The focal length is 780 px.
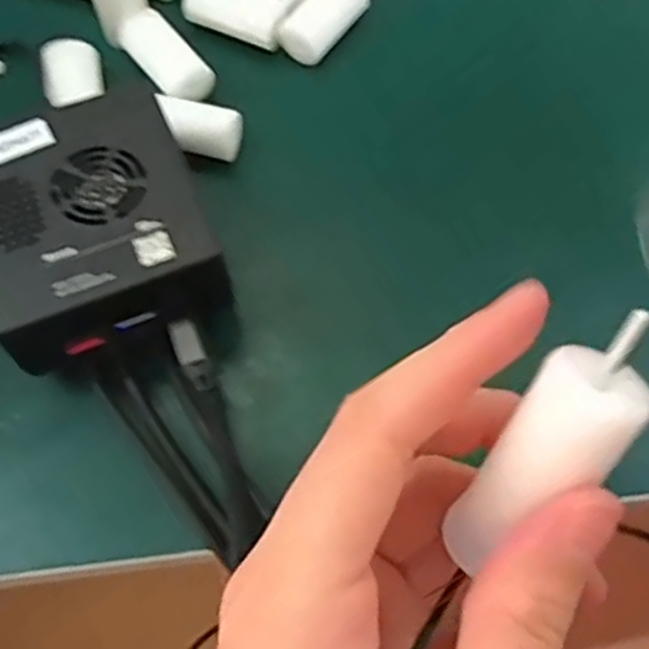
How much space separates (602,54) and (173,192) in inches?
9.07

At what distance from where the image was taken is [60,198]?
255 mm

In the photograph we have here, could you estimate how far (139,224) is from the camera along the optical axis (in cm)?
25.0

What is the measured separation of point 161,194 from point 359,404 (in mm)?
139

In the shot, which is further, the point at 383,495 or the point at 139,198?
the point at 139,198

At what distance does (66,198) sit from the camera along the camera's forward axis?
255 mm

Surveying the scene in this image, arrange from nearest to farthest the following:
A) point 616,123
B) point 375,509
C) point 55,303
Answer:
1. point 375,509
2. point 55,303
3. point 616,123

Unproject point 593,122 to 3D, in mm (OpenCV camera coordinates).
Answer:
(132, -99, 370)

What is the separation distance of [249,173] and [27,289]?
113 mm

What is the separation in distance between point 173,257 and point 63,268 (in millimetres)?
33

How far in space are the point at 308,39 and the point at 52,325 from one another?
0.164m

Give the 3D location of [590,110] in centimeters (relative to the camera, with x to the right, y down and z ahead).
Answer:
(13.0, -10.5, 37.0)

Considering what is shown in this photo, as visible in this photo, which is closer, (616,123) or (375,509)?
(375,509)

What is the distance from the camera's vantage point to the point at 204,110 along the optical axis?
0.302 m

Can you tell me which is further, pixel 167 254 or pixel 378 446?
pixel 167 254

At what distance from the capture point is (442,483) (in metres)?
0.177

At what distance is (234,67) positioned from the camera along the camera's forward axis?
330 millimetres

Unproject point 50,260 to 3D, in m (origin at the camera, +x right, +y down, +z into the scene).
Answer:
(-0.085, -0.020, 0.246)

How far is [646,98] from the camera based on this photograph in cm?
36.2

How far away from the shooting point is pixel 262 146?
0.330 m

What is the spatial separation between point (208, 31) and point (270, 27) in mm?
27

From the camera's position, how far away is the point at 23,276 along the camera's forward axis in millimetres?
243

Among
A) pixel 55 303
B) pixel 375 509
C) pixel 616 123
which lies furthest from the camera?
pixel 616 123
